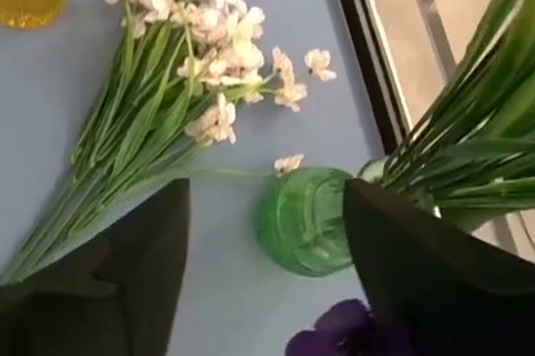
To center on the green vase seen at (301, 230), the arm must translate right.
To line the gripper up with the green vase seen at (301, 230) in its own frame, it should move 2.8cm right and 9.2cm down.
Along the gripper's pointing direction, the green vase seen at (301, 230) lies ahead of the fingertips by 12.3cm.
